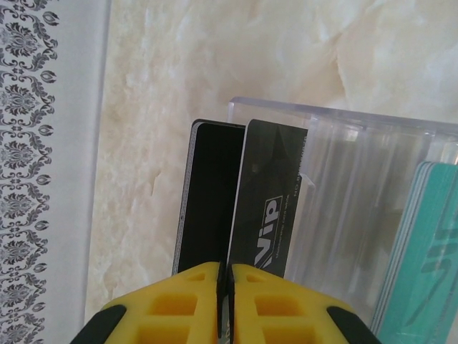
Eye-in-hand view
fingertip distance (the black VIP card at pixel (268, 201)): 3 cm.
